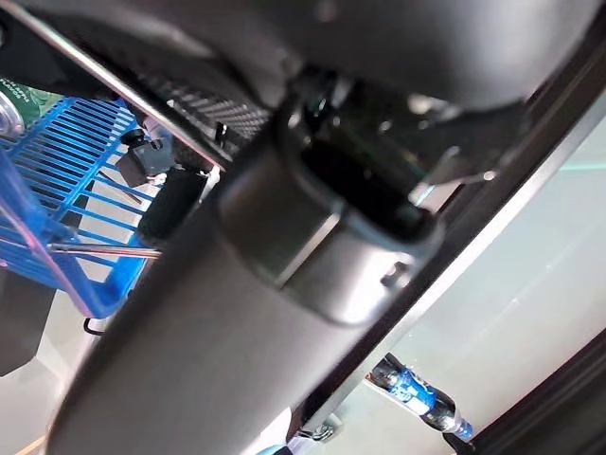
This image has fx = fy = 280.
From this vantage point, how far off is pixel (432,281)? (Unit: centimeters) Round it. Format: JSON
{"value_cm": 40}
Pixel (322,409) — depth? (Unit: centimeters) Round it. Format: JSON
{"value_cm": 48}
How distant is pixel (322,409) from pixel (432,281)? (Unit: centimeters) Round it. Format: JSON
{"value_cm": 28}
